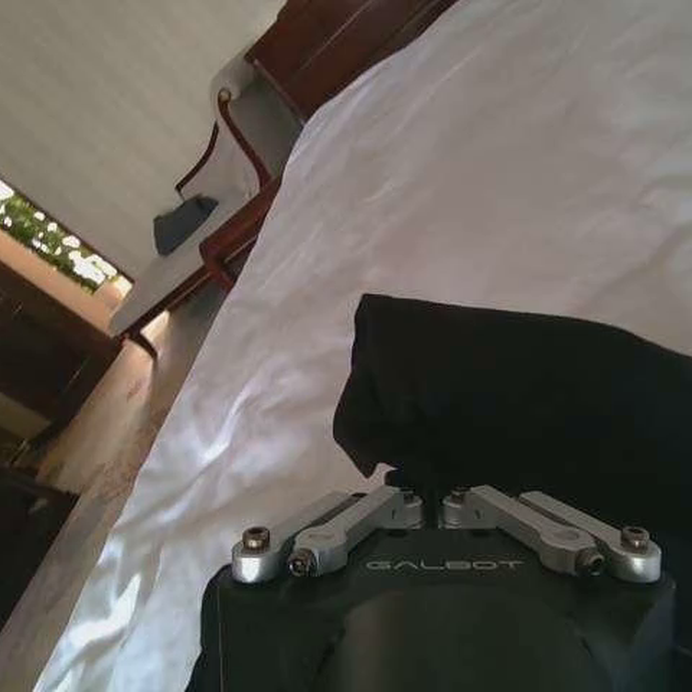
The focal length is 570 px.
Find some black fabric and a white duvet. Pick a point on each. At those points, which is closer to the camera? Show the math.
Black fabric: pixel (178, 224), depth ≈ 354.5 cm
White duvet: pixel (642, 166), depth ≈ 41.7 cm
Depths: 41.7 < 354.5
Closer to the camera: white duvet
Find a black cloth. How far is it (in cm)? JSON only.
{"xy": [578, 411], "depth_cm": 22.8}
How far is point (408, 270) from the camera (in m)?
0.550
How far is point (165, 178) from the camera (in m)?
3.697
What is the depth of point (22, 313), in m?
4.328
